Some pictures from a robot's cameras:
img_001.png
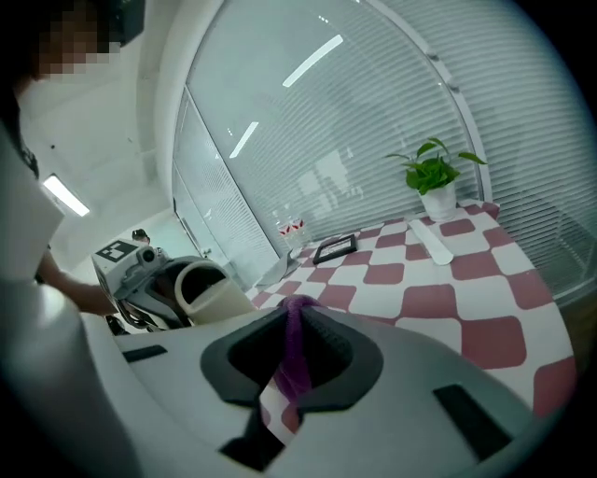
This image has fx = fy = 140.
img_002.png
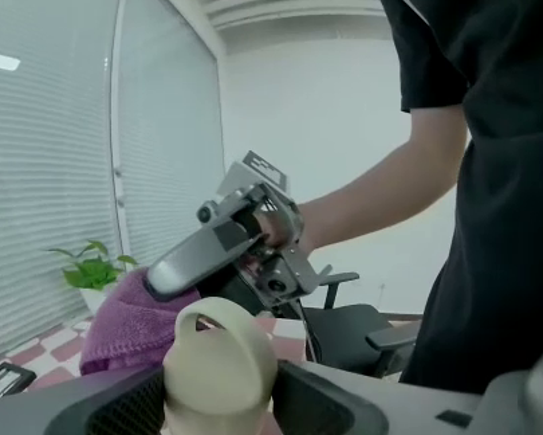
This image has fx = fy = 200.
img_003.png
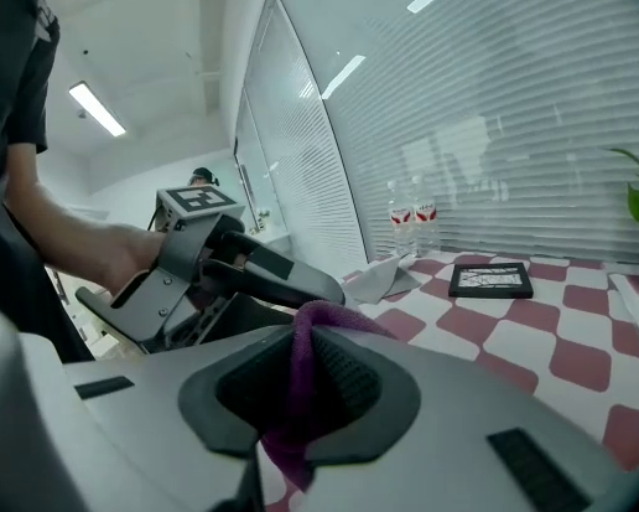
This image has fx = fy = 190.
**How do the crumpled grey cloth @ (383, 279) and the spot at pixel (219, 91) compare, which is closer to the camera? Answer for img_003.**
crumpled grey cloth @ (383, 279)

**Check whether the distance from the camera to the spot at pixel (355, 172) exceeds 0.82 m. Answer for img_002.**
yes

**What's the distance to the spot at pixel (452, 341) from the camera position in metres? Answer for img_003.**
0.23

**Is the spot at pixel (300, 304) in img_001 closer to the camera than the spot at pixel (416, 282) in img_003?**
yes

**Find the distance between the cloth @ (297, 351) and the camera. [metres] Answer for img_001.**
0.09

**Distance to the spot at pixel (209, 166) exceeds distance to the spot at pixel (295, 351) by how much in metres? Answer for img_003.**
2.74

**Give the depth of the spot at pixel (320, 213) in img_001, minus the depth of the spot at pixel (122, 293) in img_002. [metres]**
0.57

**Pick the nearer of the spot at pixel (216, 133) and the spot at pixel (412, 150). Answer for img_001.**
spot at pixel (412, 150)

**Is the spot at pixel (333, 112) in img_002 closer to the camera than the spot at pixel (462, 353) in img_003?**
no

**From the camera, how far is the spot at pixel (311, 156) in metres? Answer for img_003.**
0.96

